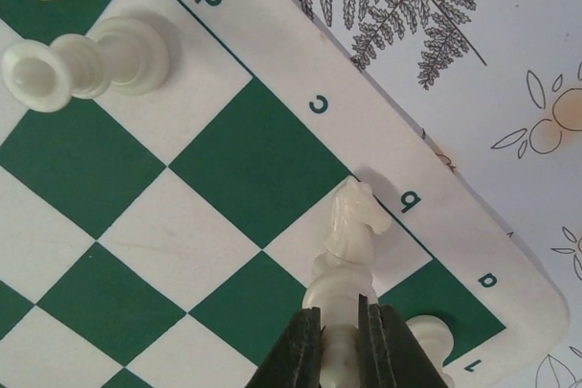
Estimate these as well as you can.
Of the two, the green-and-white chessboard and the white pawn at pixel x=115, y=59, the one nearest the camera is the white pawn.
